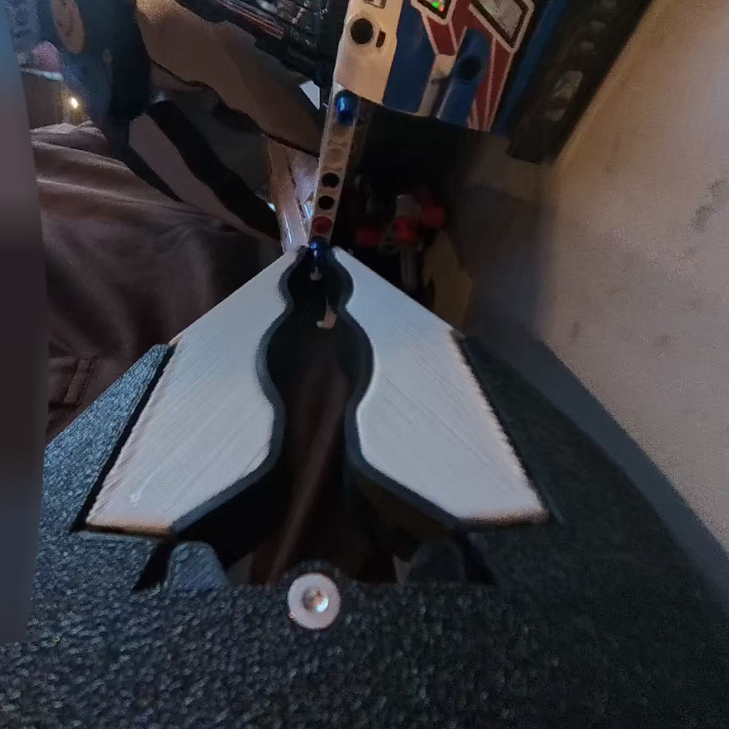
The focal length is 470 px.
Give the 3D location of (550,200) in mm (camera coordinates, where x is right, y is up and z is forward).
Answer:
(41, 37, 105)

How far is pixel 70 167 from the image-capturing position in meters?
0.29

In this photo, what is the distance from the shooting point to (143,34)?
6.44 inches

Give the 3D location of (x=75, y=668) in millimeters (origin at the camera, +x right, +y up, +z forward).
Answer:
(-29, -29, 48)

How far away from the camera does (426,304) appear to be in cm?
16.6

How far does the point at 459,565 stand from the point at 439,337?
0.05 metres

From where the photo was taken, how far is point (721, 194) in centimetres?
7.0

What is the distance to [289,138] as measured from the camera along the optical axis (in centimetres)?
15.4

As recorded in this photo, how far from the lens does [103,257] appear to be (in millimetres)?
251

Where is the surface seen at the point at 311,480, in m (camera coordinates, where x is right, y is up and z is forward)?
(-0.024, -0.047, 0.207)

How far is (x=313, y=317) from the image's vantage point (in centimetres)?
14.5

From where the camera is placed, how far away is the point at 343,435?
0.22 m

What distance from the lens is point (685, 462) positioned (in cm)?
7.5
